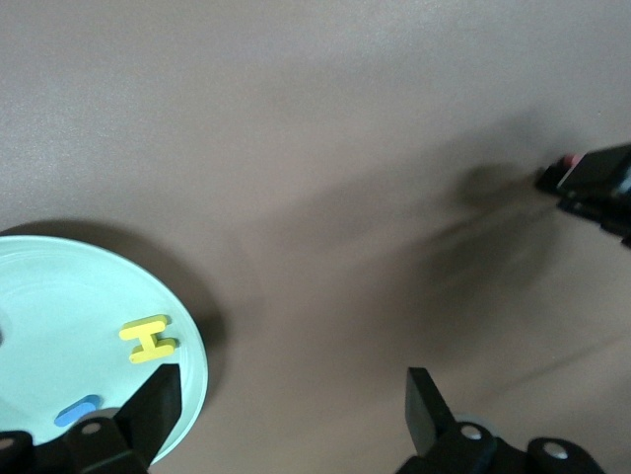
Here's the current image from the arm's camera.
| end effector to the pale green plate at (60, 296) axial | 9.2 centimeters |
| fingertip-to-pale green plate lateral offset | Left: 16.4 centimeters |
| the yellow letter L/R of the fingertips | Left |
| the pale green plate offset above or below gripper aim (wrist camera) | Up: 1.7 centimeters |
| the yellow letter along-axis offset from the gripper tips | 10.3 centimeters |
